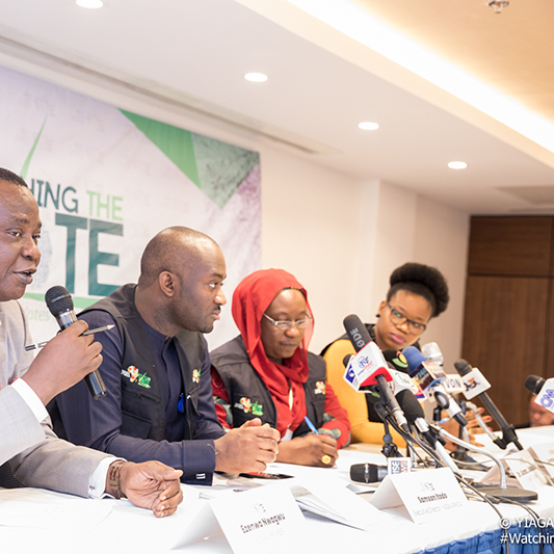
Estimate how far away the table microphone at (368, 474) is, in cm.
215.0
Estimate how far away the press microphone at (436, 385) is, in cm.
245.5
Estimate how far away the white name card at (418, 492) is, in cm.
178.4
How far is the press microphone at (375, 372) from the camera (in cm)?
203.1
